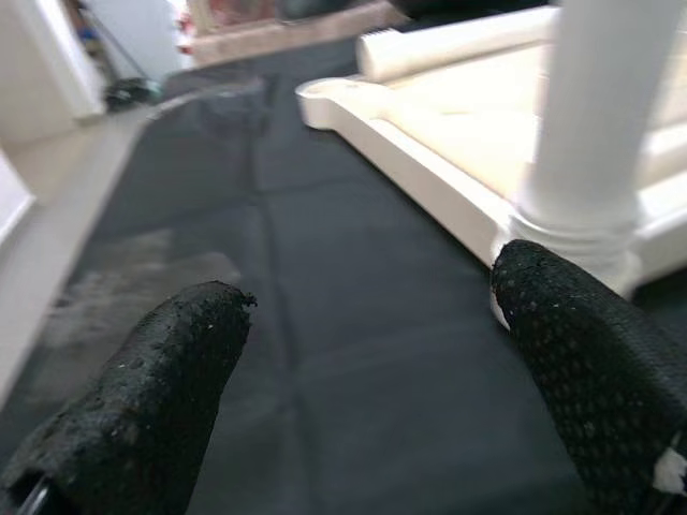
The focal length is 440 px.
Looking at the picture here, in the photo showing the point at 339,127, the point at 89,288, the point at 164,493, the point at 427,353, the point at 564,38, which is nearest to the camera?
the point at 164,493

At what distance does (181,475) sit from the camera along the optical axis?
0.069m

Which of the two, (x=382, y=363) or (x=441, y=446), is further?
(x=382, y=363)

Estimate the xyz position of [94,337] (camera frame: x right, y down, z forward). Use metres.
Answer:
(-0.151, 0.049, 0.266)

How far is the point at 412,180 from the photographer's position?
308mm

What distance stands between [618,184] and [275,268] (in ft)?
0.648

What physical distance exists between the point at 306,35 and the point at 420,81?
688 millimetres

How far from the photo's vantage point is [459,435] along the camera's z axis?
0.181 metres

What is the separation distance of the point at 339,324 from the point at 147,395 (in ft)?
0.593

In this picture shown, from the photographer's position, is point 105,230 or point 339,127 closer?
point 105,230

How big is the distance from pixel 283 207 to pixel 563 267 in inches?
11.08

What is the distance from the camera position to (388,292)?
252mm

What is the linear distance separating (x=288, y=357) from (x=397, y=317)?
0.202 feet

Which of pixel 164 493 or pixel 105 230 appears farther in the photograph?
pixel 105 230

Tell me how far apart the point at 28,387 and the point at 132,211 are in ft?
0.598

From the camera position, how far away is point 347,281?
265 mm

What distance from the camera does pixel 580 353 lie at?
0.071m

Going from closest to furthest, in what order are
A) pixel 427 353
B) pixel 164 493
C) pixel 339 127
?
pixel 164 493
pixel 427 353
pixel 339 127

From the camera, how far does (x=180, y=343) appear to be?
0.231 ft

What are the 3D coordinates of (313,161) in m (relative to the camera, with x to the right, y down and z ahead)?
(-0.027, -0.087, 0.401)

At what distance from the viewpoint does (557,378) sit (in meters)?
0.077

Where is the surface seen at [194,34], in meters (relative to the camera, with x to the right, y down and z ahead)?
(-0.350, -0.523, 1.032)

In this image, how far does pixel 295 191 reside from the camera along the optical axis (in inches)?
14.33
